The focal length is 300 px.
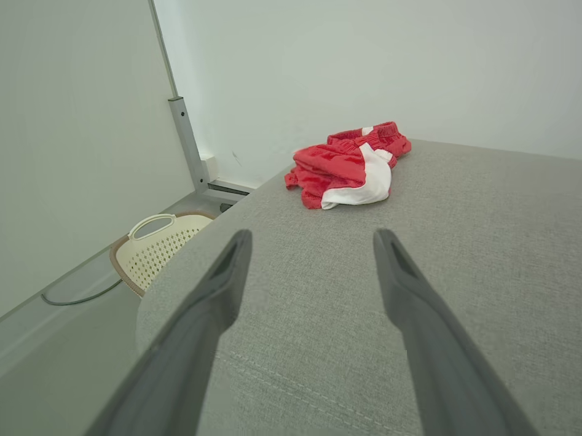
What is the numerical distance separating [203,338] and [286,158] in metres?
0.85

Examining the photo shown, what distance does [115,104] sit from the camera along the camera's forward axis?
2.521 feet

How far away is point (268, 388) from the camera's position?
203mm

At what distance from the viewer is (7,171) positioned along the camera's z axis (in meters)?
0.60

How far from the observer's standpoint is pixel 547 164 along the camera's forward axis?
0.38 m

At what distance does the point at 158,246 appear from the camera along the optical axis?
766mm

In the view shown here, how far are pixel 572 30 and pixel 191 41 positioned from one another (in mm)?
894

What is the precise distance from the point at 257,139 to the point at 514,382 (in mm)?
862

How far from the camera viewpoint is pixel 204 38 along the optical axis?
856 mm

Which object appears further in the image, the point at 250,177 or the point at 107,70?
the point at 250,177

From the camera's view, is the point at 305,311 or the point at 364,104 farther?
the point at 364,104

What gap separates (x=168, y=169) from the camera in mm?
931

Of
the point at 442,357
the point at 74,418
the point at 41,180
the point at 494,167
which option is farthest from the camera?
the point at 41,180

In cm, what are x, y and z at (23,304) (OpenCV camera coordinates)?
(-59.1, 19.2, 65.8)

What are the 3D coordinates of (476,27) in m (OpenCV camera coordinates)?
(0.348, -0.359, 0.538)

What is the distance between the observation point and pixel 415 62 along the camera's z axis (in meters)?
0.61

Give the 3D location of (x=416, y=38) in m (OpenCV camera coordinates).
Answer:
(0.257, -0.367, 0.597)

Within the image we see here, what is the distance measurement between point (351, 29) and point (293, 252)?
0.58 metres

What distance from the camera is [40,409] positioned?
55.9 centimetres

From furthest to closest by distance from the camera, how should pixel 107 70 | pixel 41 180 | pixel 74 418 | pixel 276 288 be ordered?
pixel 107 70, pixel 41 180, pixel 74 418, pixel 276 288

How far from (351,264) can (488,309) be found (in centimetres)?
11.6

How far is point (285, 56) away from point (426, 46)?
33.7 cm

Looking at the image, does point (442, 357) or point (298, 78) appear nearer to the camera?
point (442, 357)
